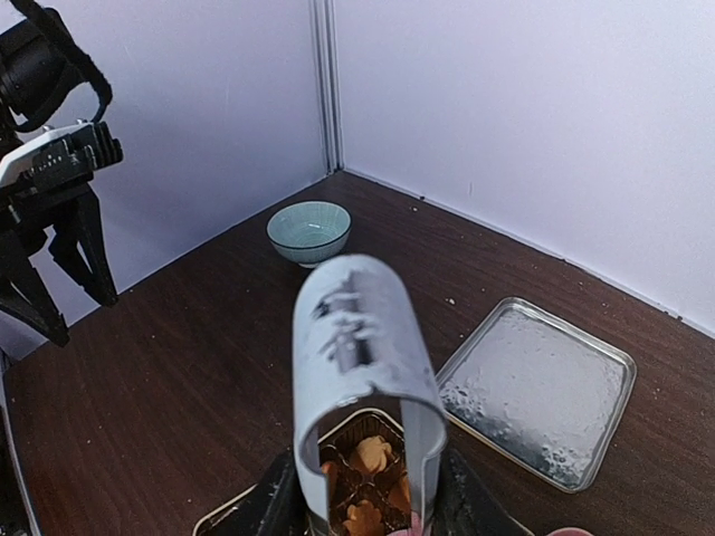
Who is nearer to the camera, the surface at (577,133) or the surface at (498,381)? The surface at (498,381).
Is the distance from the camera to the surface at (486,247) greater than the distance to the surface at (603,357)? Yes.
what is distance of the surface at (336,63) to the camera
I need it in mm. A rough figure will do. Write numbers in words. Six hundred forty-one millimetres.
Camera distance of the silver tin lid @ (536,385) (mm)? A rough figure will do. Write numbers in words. Three hundred forty-eight millimetres.
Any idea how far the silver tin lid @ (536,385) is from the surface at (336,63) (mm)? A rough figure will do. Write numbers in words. Six hundred twenty-five millimetres.
